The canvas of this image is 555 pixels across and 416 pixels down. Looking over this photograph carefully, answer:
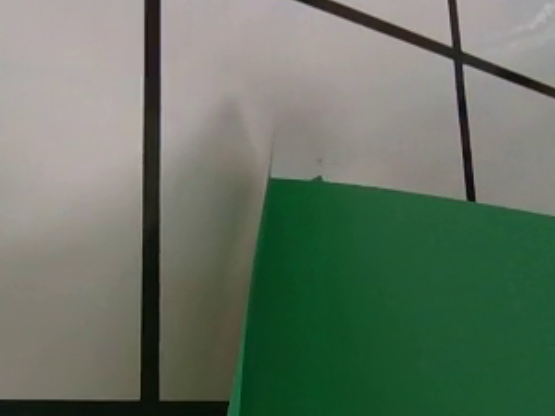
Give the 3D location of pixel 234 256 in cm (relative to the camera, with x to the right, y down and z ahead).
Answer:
(-0.9, 1.0, 15.4)

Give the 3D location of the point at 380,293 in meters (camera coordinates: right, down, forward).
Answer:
(0.018, 0.015, 0.129)

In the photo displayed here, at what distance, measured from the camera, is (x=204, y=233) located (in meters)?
0.150

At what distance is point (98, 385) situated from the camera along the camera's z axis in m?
0.128

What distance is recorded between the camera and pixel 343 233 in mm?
133

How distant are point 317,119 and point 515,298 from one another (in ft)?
0.238

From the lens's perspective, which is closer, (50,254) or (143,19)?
(50,254)

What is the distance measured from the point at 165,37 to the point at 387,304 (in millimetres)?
73

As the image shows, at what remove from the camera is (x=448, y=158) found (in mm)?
207

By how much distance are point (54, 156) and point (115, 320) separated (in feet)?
0.107

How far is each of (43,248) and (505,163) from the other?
0.477ft

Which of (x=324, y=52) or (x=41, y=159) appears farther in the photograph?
(x=324, y=52)

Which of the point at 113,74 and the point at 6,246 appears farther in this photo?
the point at 113,74

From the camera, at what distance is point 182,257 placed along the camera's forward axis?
14.6cm

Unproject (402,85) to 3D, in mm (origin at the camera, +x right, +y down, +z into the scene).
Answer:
(33, -32, 201)

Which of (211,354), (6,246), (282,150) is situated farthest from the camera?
(282,150)

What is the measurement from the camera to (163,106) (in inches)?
5.97

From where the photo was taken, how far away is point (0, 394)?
0.117m

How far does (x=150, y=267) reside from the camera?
14.0 centimetres

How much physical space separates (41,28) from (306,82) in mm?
66

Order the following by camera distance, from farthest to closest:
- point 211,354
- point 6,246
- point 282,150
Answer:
1. point 282,150
2. point 211,354
3. point 6,246

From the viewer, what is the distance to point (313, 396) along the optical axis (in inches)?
5.08

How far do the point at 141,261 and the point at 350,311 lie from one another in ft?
0.135
